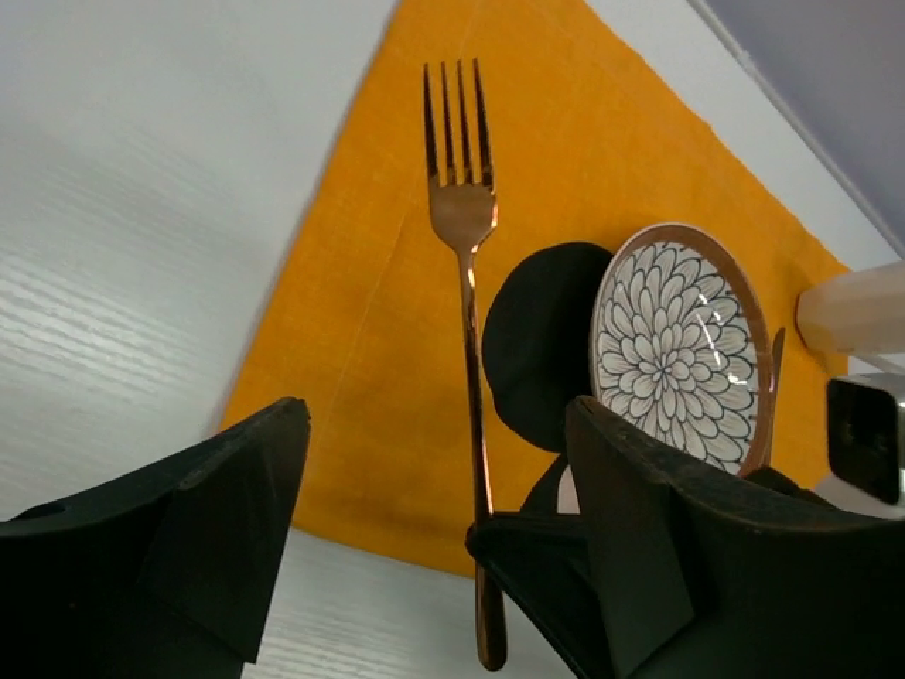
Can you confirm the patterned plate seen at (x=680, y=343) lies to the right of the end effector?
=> Yes.
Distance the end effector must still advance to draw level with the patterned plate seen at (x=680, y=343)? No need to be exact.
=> 19 centimeters.
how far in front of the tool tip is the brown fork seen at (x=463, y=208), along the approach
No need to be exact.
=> 9 centimeters.
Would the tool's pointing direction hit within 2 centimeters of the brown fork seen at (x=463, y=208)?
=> Yes.
